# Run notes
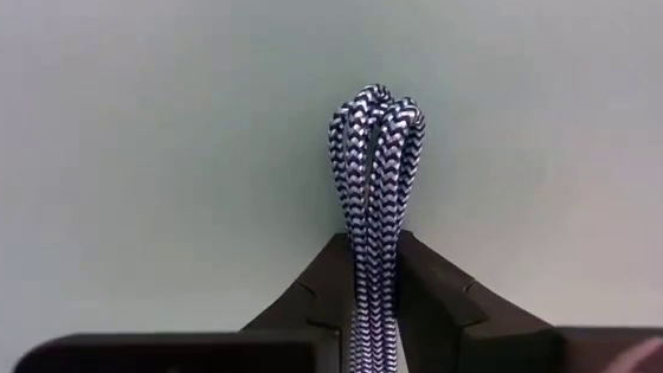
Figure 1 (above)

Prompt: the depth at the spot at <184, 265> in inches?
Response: 5.1

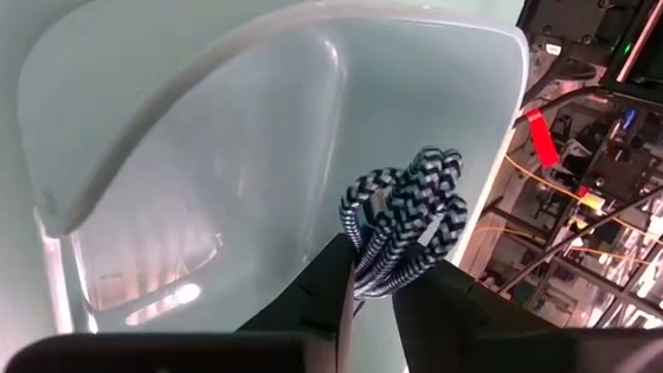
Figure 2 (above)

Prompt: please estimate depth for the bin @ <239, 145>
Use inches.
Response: 5.7

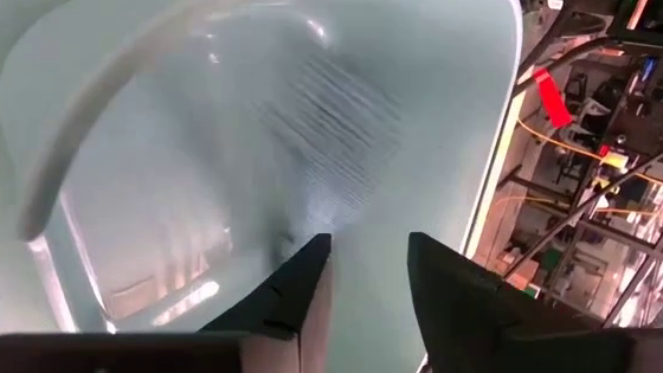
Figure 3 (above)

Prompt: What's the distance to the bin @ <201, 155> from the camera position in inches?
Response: 5.3

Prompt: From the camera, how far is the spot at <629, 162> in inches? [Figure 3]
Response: 118.4

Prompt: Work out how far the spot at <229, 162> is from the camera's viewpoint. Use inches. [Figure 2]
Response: 5.7

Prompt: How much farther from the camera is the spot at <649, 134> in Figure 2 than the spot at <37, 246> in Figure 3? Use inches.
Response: 108.7

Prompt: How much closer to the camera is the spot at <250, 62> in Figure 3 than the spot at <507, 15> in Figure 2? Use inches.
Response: 4.6

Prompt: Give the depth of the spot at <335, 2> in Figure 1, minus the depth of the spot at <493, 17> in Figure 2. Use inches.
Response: -5.5

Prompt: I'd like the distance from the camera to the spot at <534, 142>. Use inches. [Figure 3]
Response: 148.9

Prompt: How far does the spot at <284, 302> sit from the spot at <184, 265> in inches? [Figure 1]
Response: 2.9

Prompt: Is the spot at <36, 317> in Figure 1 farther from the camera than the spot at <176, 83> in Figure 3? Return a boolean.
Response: True

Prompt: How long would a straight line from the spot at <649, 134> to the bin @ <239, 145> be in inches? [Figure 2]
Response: 146.2

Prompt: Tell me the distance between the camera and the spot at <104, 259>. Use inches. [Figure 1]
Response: 5.1

